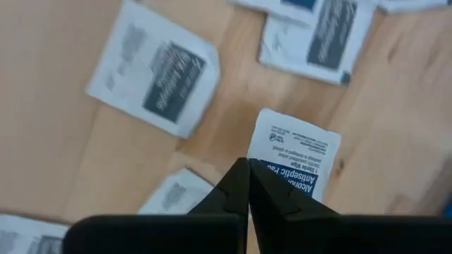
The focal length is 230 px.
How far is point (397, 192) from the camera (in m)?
0.158
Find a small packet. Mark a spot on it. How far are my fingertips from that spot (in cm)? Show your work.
Where the fingertips would meet: at (248, 166), depth ≈ 10.9 cm
Small packet: at (156, 77), depth ≈ 11.7 cm
Ahead = object depth - fingertip depth = 11.7 - 10.9 = 0.8 cm
Right of the fingertips ≈ -4.6 cm
Down from the fingertips ≈ -4.4 cm
Distance = sqrt(ahead^2 + right^2 + down^2) = sqrt(0.8^2 + (-4.6)^2 + (-4.4)^2) = 6.4 cm
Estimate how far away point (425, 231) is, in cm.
3.5
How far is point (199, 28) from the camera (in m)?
0.115
